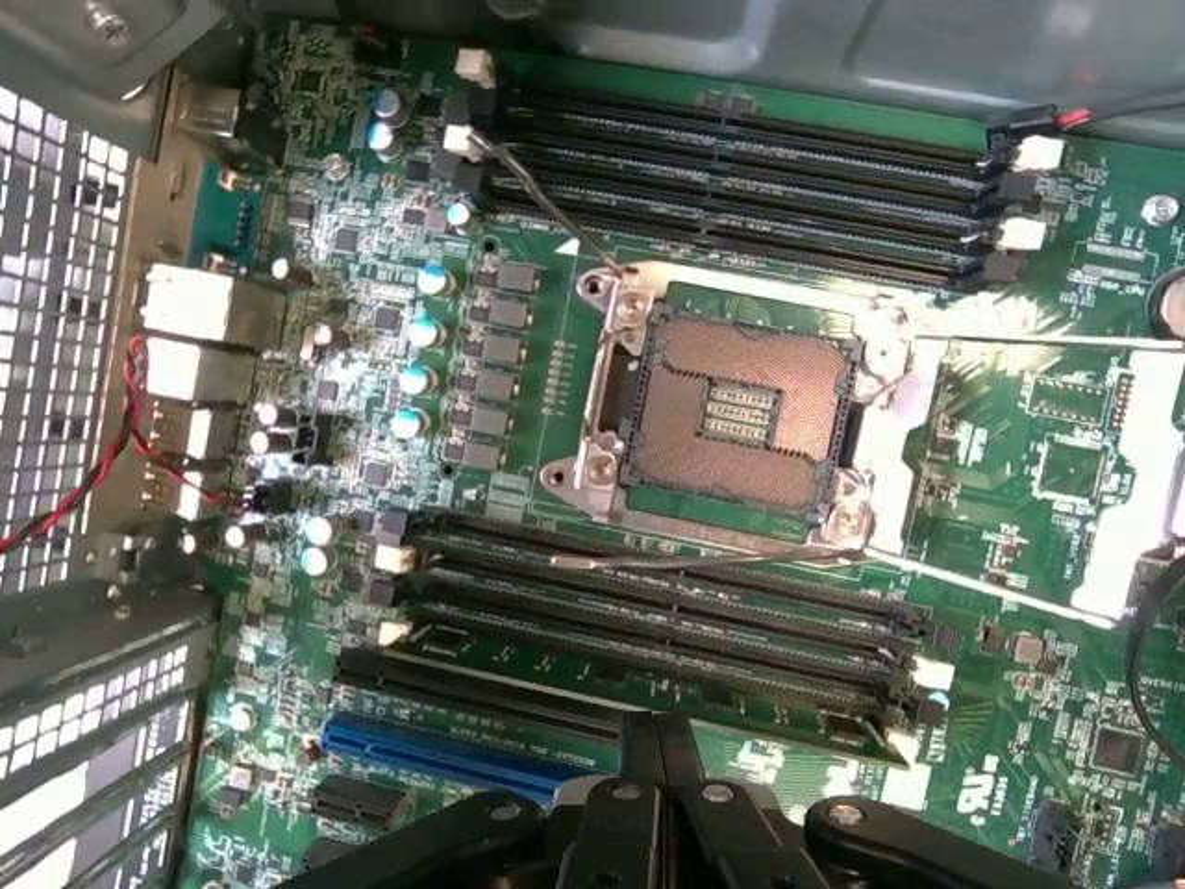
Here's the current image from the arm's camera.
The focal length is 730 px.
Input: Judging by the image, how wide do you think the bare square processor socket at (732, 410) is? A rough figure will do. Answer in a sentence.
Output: The span of the bare square processor socket at (732, 410) from edge to edge is 0.06 meters.
